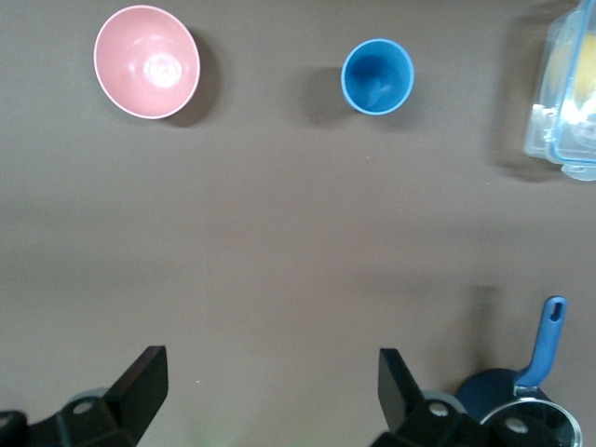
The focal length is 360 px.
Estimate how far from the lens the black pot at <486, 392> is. I'd estimate 58.4 cm.
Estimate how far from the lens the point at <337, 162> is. I'd estimate 54.7 cm.
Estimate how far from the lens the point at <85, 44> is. I'd estimate 50.5 cm.
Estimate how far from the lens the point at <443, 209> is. I'd estimate 56.6 cm.
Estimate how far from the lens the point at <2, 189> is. I'd estimate 55.1 cm.
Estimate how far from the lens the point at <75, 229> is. I'd estimate 56.7 cm.
